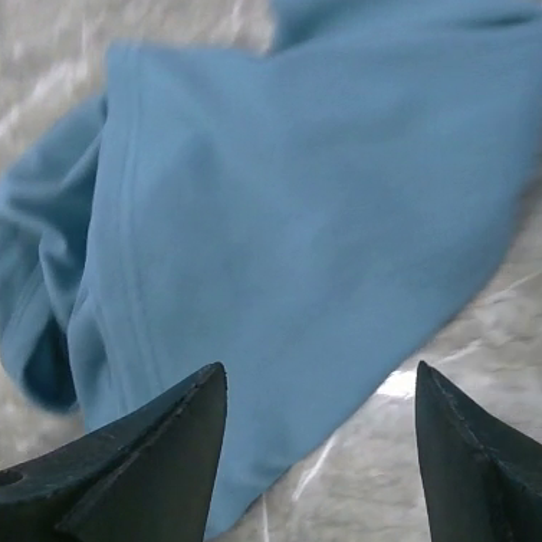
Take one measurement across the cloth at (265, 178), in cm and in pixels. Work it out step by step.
Physical span ≈ 17.3 cm
Edges: (111, 49), (440, 325)
Apparent span = √((440 − 111)² + (325 − 49)²) = 429 px
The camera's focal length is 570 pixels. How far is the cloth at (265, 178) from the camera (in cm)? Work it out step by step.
Depth = focal length × physical span / apparent span = 570 × 17.3 / 429 = 23.0 cm
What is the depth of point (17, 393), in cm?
33.3
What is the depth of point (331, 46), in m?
0.194
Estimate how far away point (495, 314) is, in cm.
23.3
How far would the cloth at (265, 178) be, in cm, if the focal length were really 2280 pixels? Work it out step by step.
Depth = focal length × physical span / apparent span = 2280 × 17.3 / 429 = 91.9 cm
